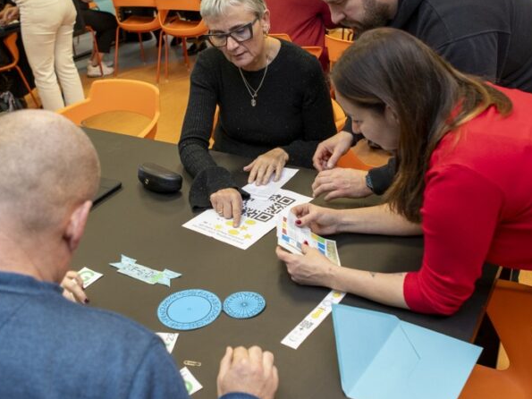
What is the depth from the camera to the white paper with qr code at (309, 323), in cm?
126.4
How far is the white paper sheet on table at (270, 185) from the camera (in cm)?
185.0
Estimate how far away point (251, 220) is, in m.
1.660
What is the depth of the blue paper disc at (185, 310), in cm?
131.0
